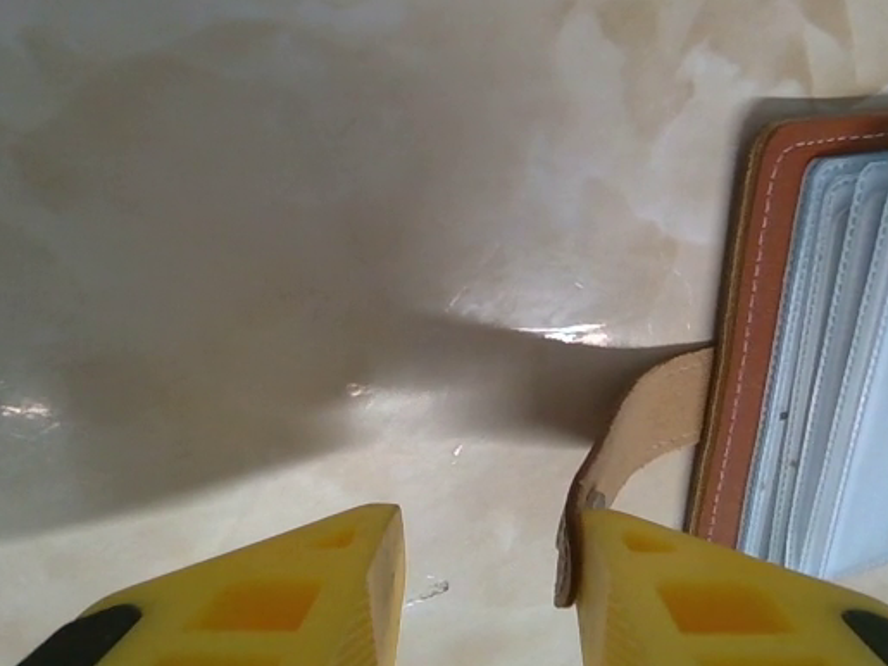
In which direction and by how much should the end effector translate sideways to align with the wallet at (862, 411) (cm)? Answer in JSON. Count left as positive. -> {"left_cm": -7.2}
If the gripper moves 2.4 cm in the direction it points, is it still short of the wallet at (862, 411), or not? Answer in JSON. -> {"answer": true}
